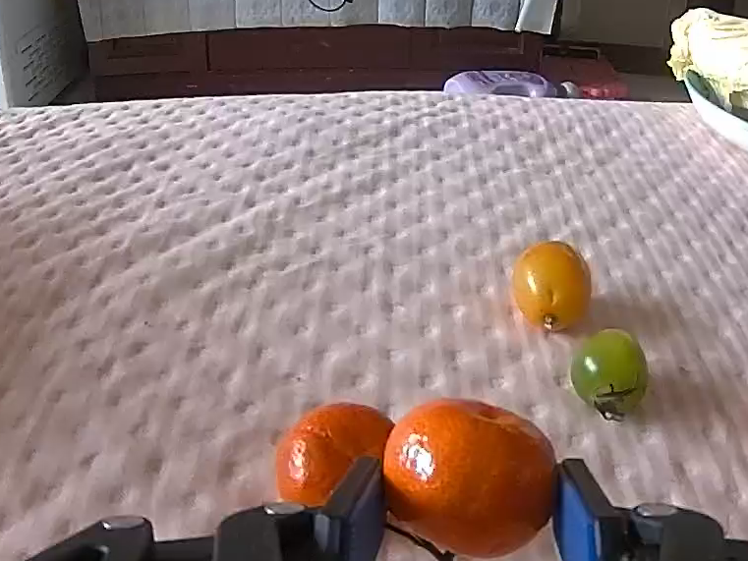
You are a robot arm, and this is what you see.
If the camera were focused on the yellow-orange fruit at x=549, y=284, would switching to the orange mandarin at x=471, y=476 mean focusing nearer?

yes

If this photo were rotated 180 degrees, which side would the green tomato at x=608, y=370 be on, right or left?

left

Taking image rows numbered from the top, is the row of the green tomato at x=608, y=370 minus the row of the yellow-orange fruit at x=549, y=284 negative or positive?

positive

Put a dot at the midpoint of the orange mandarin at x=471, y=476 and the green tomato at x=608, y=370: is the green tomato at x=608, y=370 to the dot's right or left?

right

